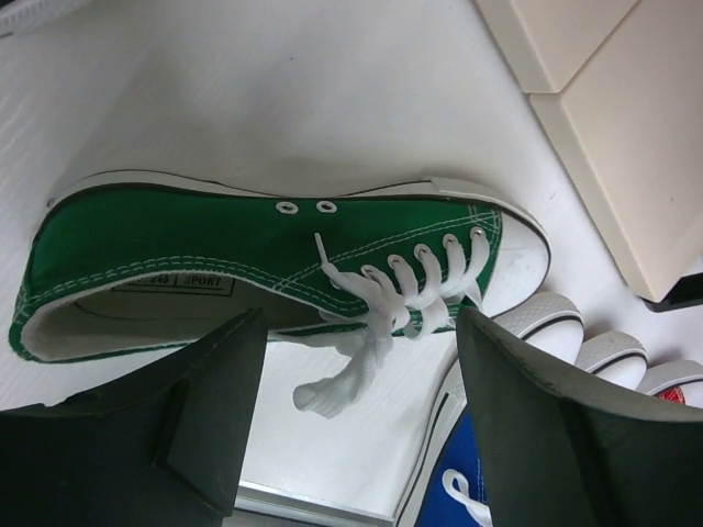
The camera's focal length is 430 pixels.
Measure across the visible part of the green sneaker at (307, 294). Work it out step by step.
Real span: about 24.7 cm
Endpoints: (21, 288), (524, 300)
Apparent span = sqrt((524 - 21)^2 + (300 - 288)^2) = 503 px
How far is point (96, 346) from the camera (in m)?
0.154
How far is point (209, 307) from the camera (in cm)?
17.6
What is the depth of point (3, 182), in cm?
16.2
